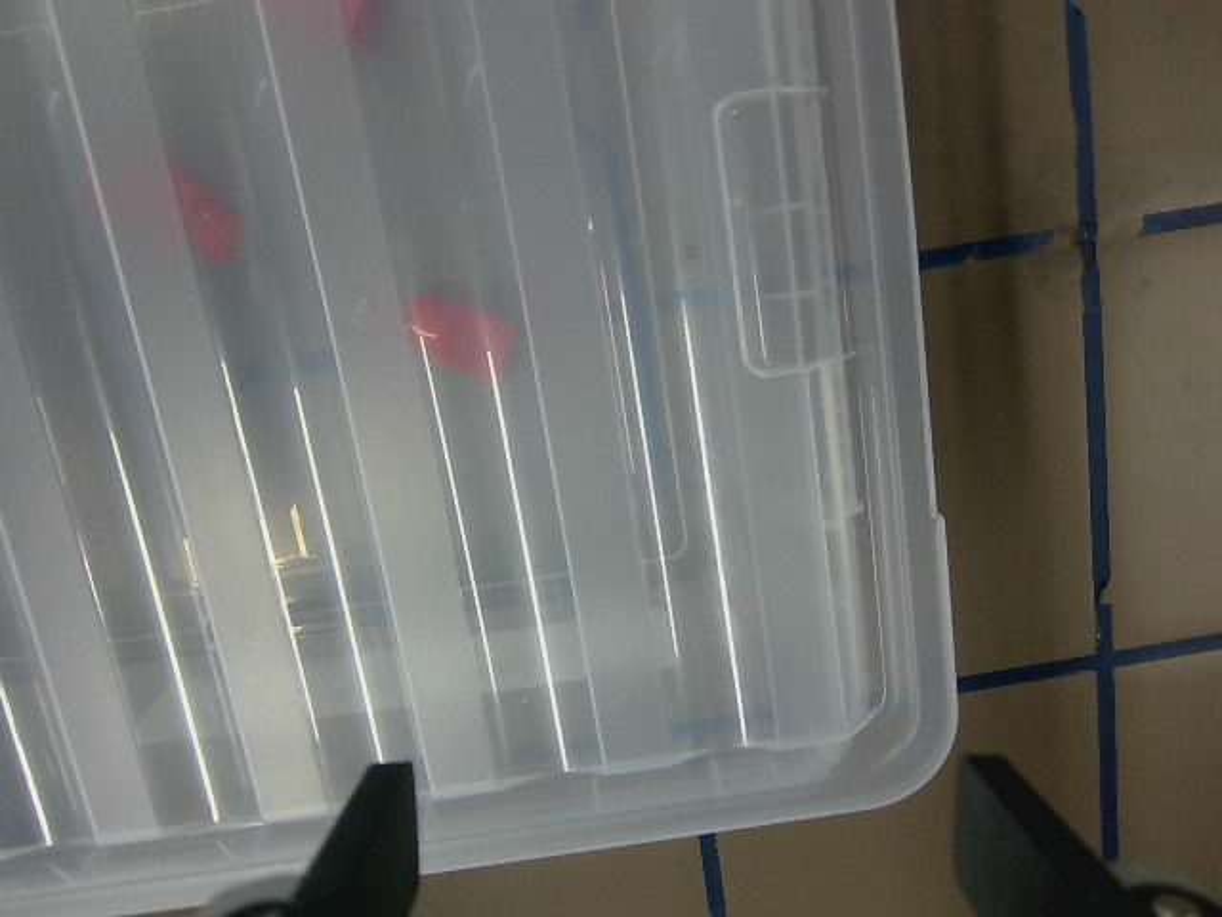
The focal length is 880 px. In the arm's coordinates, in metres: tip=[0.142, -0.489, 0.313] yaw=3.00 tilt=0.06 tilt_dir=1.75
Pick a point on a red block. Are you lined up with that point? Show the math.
Red block: at (461, 335)
Where the gripper would land: (628, 480)
Error right in the image ≈ -0.073 m
Error up in the image ≈ 0.080 m
Image right, in the arm's axes = (cos(yaw), sin(yaw)) = (cos(3.00), sin(3.00)) = (-0.990, 0.141)
Image up, in the arm's axes = (-sin(yaw), cos(yaw)) = (-0.141, -0.990)
Move = error right * image right + error up * image up = -0.073 * (-0.990, 0.141) + 0.080 * (-0.141, -0.990) = (0.061, -0.089) m
New position = tip + move = (0.142, -0.489) + (0.061, -0.089) = (0.203, -0.578) m
Length of the move = sqrt(0.061^2 + (-0.089)^2) = 0.108 m
Lined up (within 0.02 m)? 0.108 >= 0.02, so no
